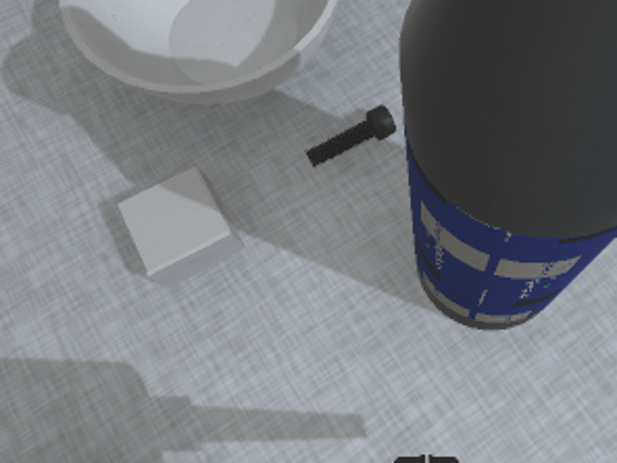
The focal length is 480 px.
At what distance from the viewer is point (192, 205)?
0.197m

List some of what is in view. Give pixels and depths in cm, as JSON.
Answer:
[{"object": "bottle", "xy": [578, 34], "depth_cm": 5.6}, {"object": "bolt", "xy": [355, 136], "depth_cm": 20.2}]

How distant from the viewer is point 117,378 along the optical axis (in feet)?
0.641

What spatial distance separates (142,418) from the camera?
18.7cm

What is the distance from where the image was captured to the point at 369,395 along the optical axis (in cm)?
16.9

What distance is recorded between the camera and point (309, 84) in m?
0.228
